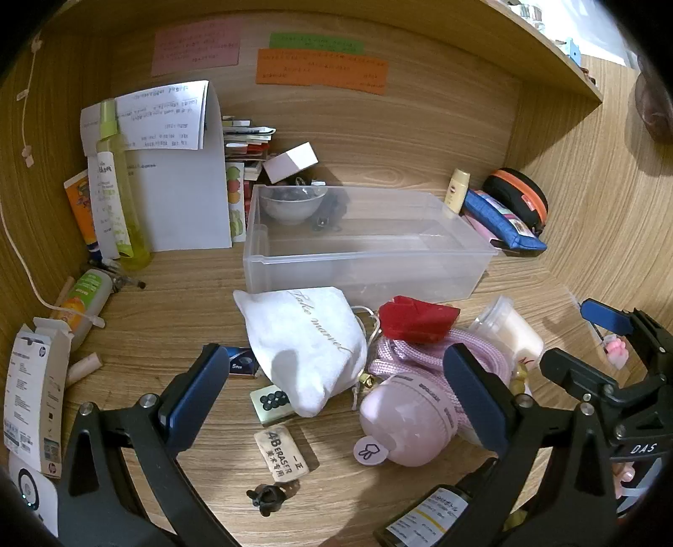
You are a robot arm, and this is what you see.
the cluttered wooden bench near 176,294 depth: 243 mm.
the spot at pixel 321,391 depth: 131 mm.
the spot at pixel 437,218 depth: 345 mm.
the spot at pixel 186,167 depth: 245 mm.
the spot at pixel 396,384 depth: 137 mm.
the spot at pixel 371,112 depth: 366 mm.
